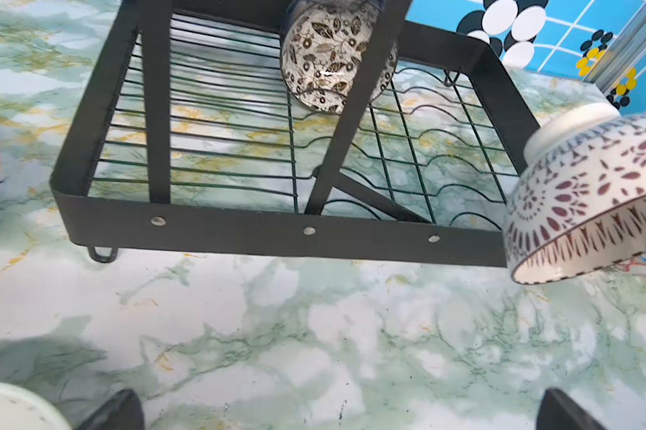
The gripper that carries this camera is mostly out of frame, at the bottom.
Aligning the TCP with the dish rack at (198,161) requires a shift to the left.
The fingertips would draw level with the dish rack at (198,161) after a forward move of 26.5 cm.
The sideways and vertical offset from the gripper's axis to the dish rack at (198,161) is 11.8 cm left and 5.8 cm down.
